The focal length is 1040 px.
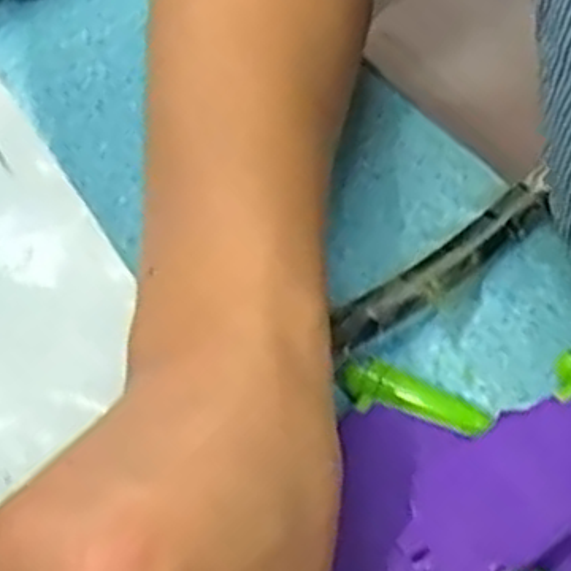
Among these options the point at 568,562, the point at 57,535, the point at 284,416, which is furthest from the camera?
the point at 568,562

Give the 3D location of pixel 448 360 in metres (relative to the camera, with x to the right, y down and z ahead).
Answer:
(0.049, 0.023, 0.320)

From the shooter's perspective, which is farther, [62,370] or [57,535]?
[62,370]

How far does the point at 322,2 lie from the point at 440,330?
0.361 feet

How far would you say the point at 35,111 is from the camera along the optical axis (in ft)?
1.268

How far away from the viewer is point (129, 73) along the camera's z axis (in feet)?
1.323

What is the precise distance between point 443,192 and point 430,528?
137 mm

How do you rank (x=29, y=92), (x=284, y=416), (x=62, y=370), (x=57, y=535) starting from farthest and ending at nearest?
(x=29, y=92), (x=62, y=370), (x=284, y=416), (x=57, y=535)

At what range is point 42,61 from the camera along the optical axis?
0.407 m

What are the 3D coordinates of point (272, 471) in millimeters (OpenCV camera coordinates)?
(-3, 38, 217)

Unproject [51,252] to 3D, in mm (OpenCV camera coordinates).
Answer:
(-78, -11, 342)

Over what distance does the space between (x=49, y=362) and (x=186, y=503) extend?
0.121 m

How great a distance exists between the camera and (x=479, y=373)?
0.317 meters

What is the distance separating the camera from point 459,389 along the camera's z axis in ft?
1.030

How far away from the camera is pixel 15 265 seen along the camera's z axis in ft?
1.114

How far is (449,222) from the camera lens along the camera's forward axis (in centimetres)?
35.4

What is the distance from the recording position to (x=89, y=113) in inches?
15.33

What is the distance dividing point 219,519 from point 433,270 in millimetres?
150

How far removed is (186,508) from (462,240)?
0.172 meters

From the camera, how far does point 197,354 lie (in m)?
0.247

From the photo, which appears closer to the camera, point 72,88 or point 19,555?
point 19,555

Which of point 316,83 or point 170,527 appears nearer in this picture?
point 170,527

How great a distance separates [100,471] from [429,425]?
0.381 ft
